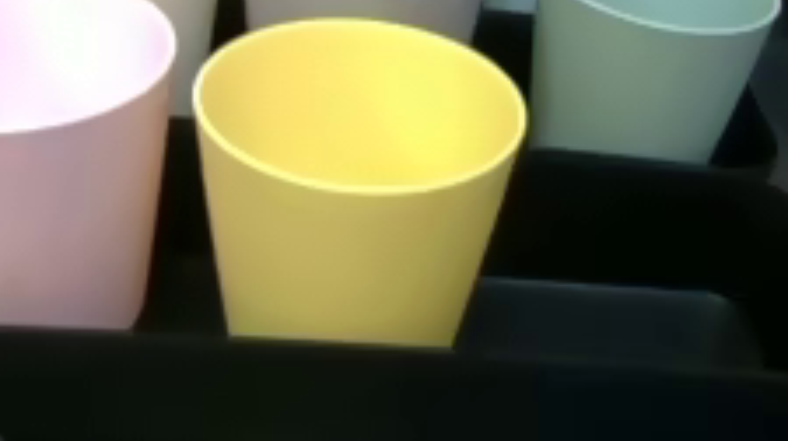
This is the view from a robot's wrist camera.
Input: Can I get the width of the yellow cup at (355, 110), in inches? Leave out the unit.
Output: 2.6
